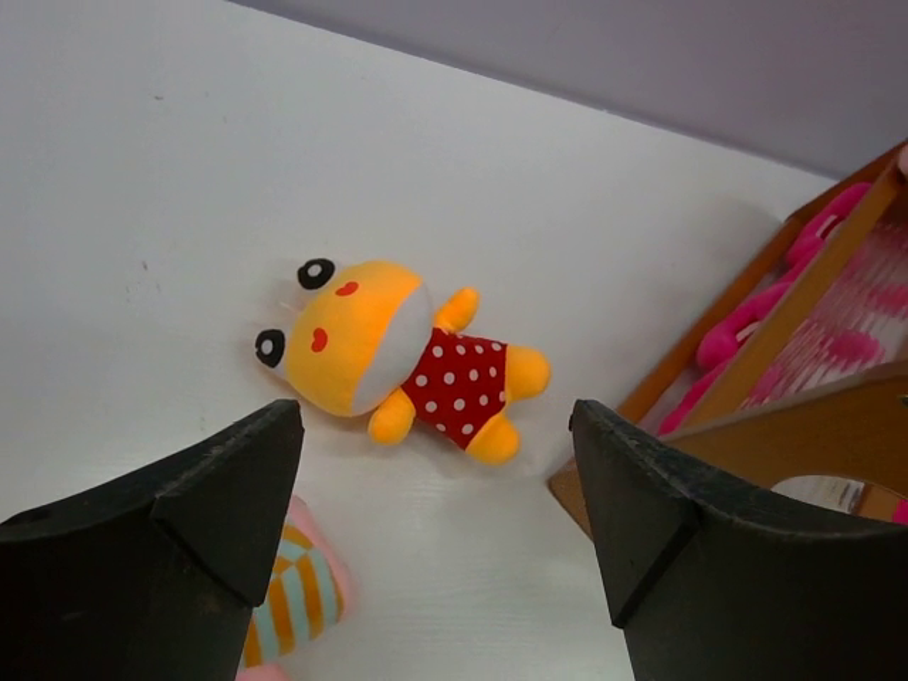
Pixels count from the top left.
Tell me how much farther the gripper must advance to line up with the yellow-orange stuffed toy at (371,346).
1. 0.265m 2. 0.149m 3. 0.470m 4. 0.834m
2. 0.149m

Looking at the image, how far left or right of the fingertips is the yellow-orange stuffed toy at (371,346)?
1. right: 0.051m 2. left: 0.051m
2. left: 0.051m

